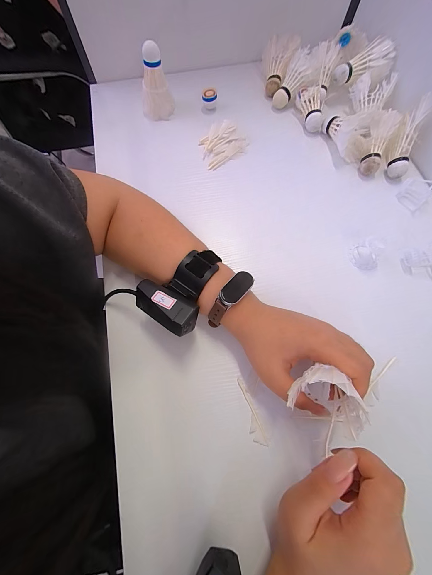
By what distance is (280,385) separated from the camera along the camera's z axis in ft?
0.695

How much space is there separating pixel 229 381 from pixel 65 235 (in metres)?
0.225

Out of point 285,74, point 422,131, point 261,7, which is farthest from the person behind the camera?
point 261,7

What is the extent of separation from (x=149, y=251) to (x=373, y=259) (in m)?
0.290

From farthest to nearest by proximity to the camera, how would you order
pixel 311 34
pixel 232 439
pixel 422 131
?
pixel 311 34, pixel 422 131, pixel 232 439

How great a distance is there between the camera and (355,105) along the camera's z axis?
16.76 inches

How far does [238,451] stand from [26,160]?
0.337m

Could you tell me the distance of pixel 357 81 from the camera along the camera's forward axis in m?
0.410

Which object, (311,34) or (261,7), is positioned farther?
(311,34)

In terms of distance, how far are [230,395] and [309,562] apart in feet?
0.436

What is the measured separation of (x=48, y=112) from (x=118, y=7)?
1.355 feet

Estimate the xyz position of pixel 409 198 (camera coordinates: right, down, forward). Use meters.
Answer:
(0.285, -0.127, 0.366)

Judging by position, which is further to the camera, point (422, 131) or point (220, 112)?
point (220, 112)

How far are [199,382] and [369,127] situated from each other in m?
0.453

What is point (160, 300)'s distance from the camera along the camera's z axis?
233 mm

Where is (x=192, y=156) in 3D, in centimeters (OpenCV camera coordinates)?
(-5.0, -26.0, 49.7)

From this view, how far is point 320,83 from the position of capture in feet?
1.340

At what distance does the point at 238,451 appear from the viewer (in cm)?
23.0

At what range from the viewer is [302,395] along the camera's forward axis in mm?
211

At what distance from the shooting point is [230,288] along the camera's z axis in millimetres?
237

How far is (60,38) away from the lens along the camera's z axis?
685 mm

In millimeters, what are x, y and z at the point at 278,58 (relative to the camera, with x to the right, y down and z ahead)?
(105, -384, 432)

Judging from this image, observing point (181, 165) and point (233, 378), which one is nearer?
point (233, 378)
